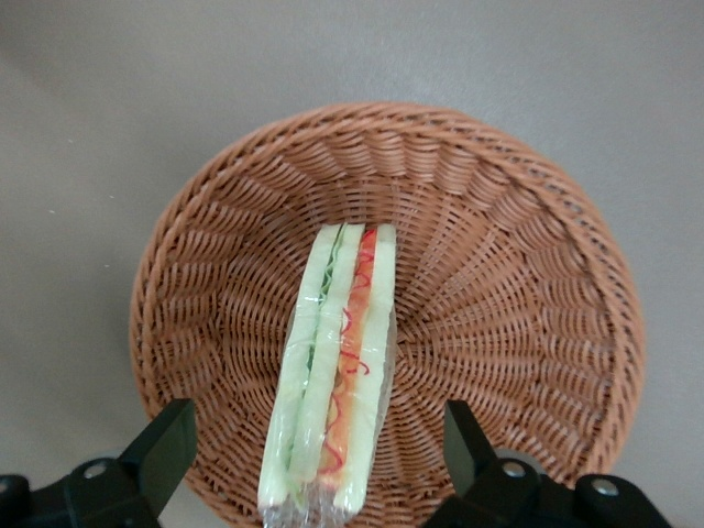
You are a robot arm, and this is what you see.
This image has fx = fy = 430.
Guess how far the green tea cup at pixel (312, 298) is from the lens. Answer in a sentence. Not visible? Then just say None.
None
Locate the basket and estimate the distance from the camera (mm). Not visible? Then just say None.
(517, 253), 265 millimeters
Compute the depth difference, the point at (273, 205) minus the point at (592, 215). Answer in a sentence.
The point at (273, 205) sits 57 millimeters further back.
